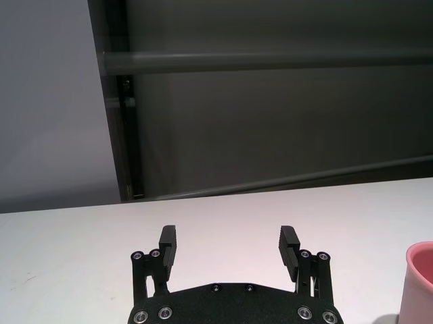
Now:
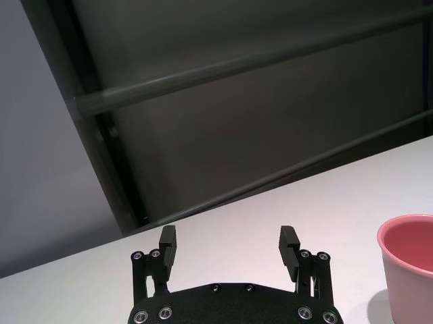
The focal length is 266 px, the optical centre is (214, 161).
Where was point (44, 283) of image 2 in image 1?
[37, 229]
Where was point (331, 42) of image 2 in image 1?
[368, 61]
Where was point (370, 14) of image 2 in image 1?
[410, 44]
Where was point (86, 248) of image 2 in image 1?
[83, 205]
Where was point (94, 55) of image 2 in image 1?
[129, 16]
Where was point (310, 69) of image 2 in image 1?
[338, 84]
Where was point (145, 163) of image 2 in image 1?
[154, 137]
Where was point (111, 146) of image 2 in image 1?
[125, 112]
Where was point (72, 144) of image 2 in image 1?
[93, 97]
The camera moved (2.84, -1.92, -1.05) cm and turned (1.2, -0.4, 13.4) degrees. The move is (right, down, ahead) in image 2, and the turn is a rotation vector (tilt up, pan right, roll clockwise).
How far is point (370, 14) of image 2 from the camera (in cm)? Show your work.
Same point in image 1: (410, 44)
Lens distortion: small
Corrected for the turn = (410, 44) rotated by (-1.2, 0.4, -13.4) degrees = (379, 8)
Shift in x = 379 − 370 = 9 px, too small to triangulate
Estimated depth ≈ 102.4 cm
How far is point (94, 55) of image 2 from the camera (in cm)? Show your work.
Same point in image 1: (129, 16)
Lens distortion: small
Corrected for the turn = (129, 16) rotated by (-1.2, 0.4, -13.4) degrees = (102, 46)
Shift in y = 46 − 55 = -9 px, too small to triangulate
Estimated depth ≈ 77.1 cm
